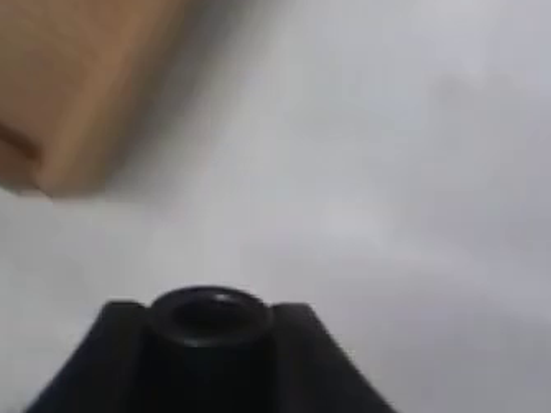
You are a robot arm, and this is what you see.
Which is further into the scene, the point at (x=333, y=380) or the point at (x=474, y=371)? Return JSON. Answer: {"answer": "point at (x=474, y=371)"}
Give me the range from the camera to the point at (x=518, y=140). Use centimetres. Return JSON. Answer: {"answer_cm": 20.1}
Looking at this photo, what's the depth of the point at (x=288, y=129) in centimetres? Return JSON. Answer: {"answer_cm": 20.2}
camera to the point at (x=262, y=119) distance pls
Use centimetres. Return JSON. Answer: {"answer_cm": 20.2}
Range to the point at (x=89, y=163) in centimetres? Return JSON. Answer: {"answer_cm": 18.3}
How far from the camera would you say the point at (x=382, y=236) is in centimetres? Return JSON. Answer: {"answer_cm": 20.3}
